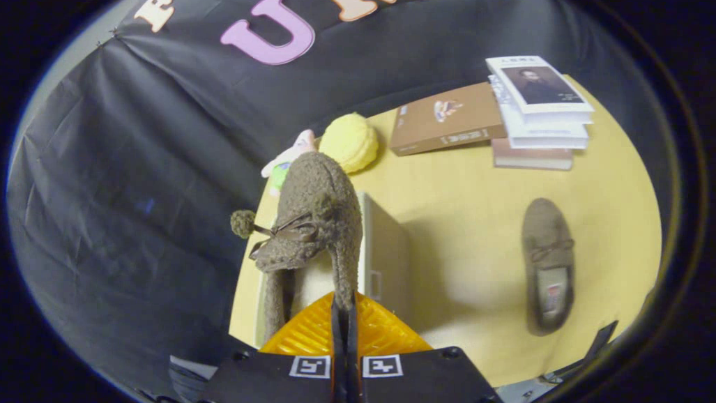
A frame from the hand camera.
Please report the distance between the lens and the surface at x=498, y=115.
Maybe 36.6 centimeters.
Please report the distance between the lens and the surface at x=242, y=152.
Maybe 98.7 centimeters.
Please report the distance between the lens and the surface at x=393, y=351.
Maybe 7.5 centimeters.
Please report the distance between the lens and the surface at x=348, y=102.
Maybe 82.1 centimeters.
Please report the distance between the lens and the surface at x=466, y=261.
Maybe 35.0 centimeters.
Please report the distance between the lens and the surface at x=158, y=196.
Maybe 66.5 centimeters.
